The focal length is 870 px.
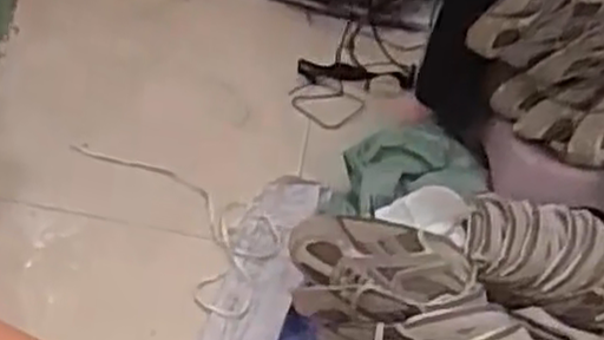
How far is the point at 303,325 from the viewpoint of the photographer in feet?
3.932

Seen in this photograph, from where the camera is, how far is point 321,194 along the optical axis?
145.5 cm

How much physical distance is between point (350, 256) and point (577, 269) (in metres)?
0.289

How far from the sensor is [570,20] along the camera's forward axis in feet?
4.062

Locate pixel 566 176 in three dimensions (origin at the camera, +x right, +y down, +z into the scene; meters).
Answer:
(0.383, 0.012, 1.341)

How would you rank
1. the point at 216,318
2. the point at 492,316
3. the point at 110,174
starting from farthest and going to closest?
the point at 110,174 → the point at 216,318 → the point at 492,316

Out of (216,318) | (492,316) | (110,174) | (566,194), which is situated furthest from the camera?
(110,174)

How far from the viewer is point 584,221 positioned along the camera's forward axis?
4.097 ft

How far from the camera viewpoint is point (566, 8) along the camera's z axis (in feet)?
4.041

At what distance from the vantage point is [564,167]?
133.6 centimetres

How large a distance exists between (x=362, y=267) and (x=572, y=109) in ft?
1.449

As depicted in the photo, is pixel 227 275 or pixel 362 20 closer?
pixel 227 275

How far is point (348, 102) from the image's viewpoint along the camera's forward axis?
5.989 feet

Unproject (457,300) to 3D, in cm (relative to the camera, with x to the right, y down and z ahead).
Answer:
(18.2, 15.6, 105.7)

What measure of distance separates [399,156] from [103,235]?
50.0 centimetres

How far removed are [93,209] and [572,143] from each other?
734 mm

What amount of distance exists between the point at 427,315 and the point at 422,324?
11 mm

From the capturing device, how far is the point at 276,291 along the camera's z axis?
126.4cm

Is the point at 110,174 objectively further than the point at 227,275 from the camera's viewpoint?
Yes

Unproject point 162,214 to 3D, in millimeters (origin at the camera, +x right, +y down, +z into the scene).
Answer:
(-229, 72, 1412)

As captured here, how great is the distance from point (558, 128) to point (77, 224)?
29.75 inches

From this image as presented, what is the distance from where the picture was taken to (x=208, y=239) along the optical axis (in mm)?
1366

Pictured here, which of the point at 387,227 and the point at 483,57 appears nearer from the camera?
the point at 387,227
